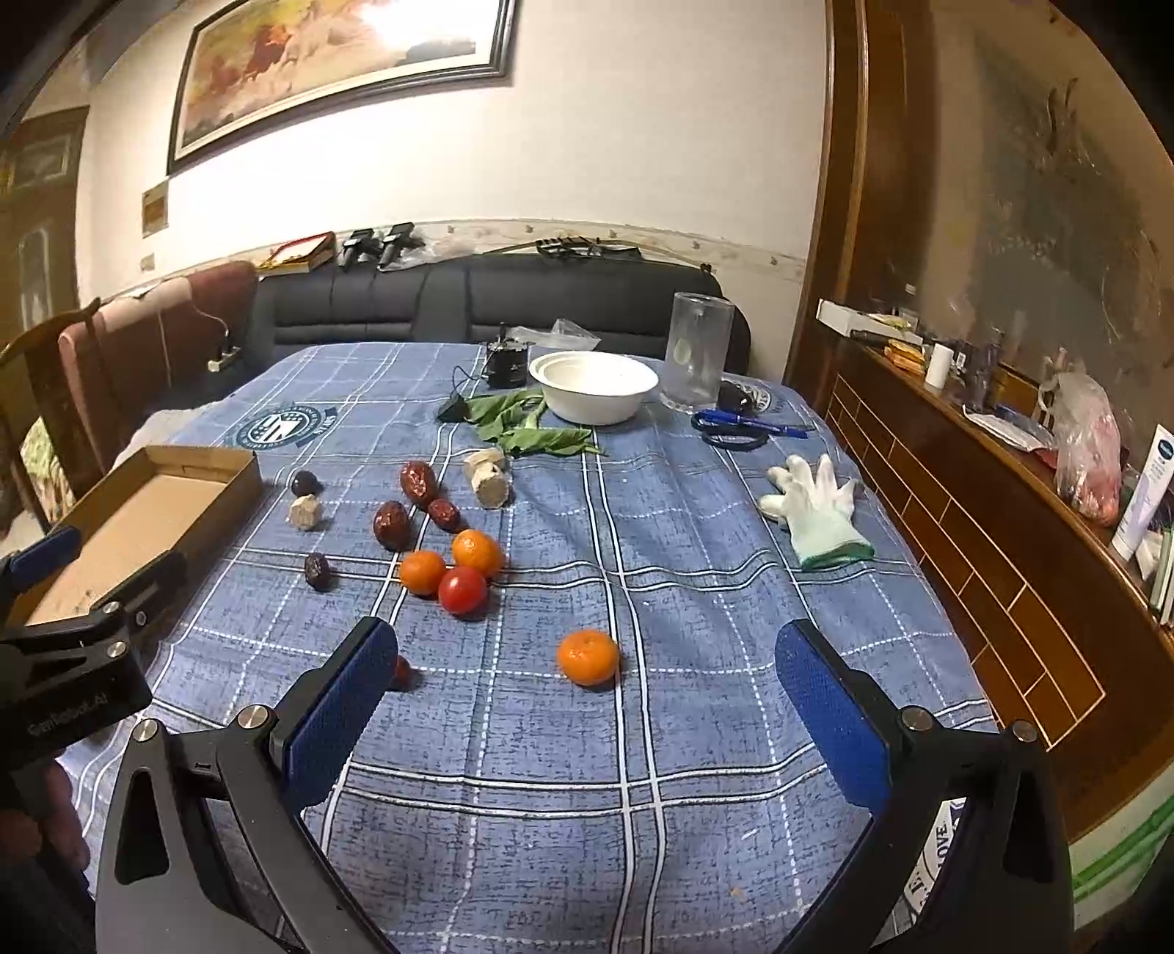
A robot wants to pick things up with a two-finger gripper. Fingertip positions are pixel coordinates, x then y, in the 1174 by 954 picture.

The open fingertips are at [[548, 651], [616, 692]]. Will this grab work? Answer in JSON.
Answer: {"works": true}

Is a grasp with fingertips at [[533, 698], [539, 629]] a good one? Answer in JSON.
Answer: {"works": false, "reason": "misses"}

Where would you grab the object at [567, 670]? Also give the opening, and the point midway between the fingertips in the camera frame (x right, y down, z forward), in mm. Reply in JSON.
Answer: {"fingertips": [[583, 718], [594, 621]], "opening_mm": 67, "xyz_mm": [3, 97, 236]}

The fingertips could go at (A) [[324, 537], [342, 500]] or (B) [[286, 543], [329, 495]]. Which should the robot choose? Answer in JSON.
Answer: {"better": "B", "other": "misses"}

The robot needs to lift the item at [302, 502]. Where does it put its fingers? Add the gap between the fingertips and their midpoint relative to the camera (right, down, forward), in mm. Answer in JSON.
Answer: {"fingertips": [[284, 525], [333, 513]], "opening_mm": 45, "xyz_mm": [-221, 24, 315]}

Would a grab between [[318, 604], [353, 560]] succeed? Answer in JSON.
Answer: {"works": false, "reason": "misses"}

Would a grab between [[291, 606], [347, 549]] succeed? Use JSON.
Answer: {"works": true}

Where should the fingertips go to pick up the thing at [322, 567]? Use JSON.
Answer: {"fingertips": [[293, 585], [343, 564]]}

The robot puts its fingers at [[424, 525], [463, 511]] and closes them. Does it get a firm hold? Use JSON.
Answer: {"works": true}

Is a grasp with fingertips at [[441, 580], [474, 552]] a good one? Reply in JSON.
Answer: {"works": false, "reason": "misses"}

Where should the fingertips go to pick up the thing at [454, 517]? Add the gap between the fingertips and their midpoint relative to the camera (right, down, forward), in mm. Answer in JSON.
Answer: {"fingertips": [[426, 531], [463, 509]], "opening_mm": 38, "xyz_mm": [-105, 23, 335]}

